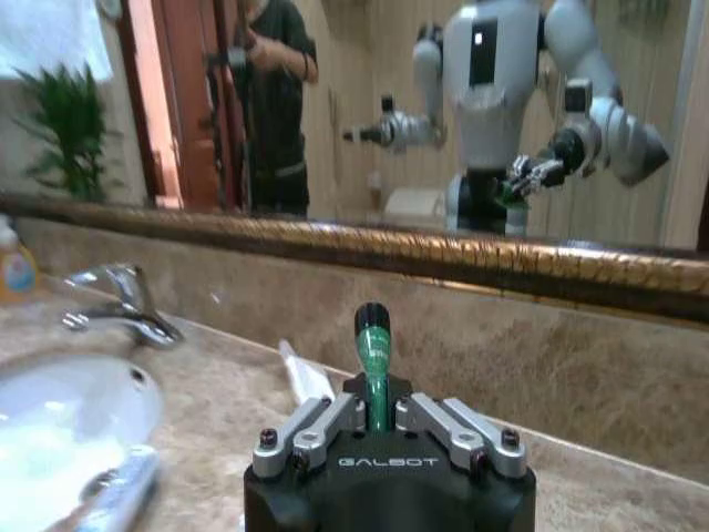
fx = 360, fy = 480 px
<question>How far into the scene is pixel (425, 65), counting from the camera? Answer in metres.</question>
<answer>Roughly 1.24m</answer>
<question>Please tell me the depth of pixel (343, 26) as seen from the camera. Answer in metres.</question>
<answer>Roughly 2.61m</answer>
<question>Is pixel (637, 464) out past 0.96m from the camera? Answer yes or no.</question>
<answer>No</answer>
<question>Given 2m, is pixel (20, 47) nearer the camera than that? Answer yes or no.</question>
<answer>Yes</answer>
